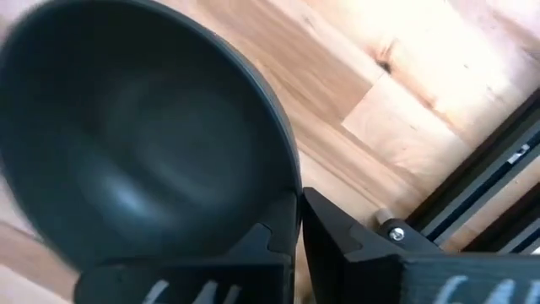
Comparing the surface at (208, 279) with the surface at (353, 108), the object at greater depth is the surface at (353, 108).
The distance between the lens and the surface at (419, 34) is 6.7 inches.
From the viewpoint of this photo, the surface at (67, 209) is 5.4 inches away.
